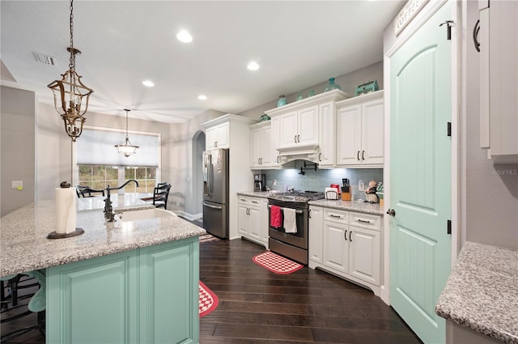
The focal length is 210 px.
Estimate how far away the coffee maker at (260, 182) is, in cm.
449.6
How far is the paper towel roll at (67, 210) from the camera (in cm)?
129.3
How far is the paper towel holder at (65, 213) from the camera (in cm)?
128.8
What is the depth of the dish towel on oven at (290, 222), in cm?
304.1
